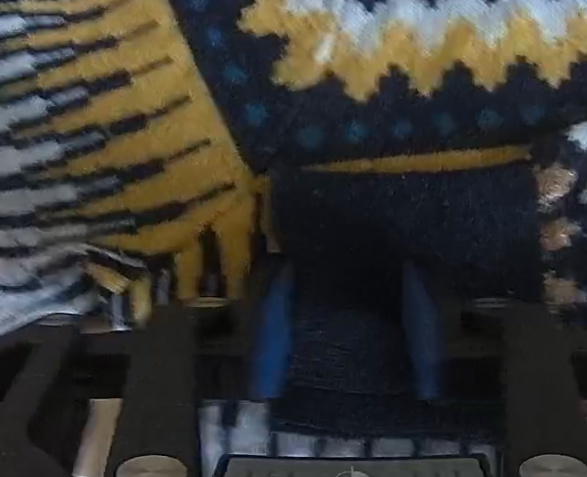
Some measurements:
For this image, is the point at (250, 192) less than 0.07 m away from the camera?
nope

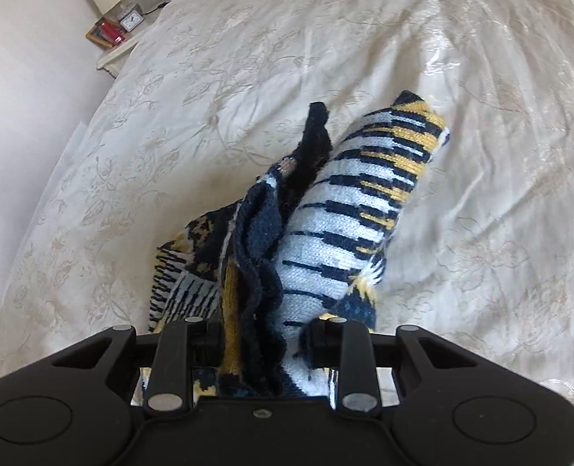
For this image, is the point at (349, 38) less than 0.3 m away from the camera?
nope

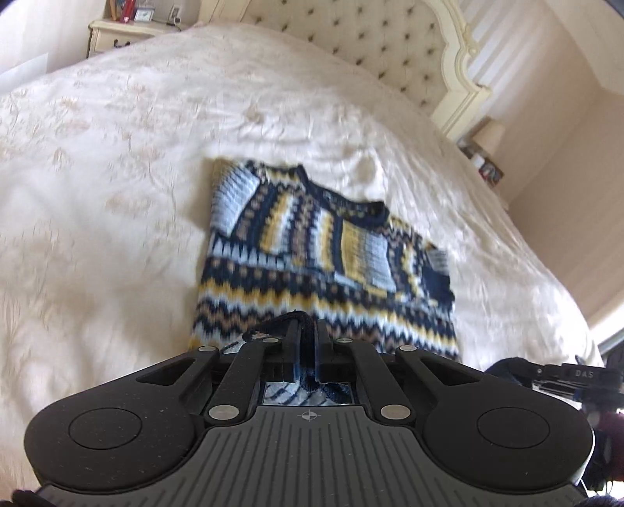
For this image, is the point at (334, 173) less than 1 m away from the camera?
yep

